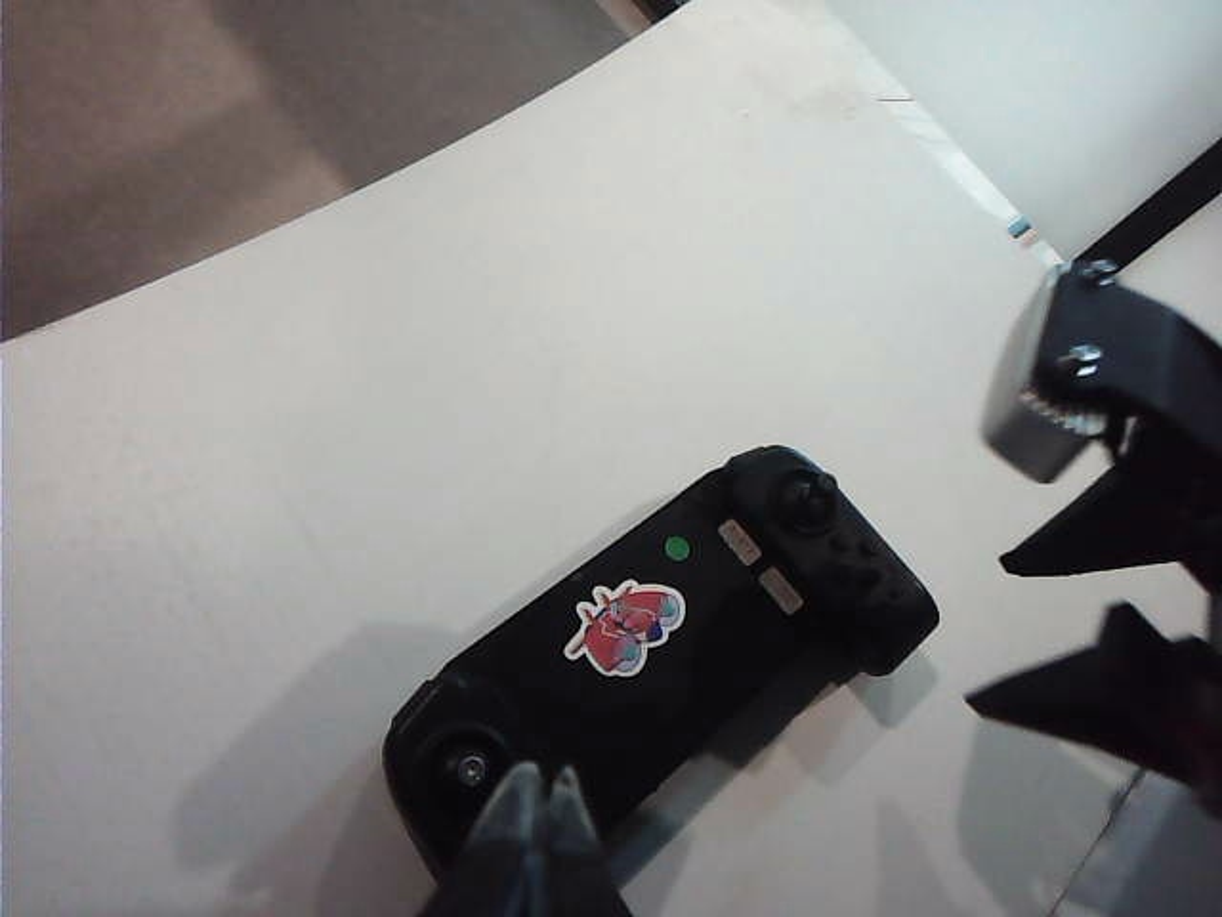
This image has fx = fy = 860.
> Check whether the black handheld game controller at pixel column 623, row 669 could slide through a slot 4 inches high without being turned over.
Yep.
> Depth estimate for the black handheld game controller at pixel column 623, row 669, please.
Roughly 12.8 inches.
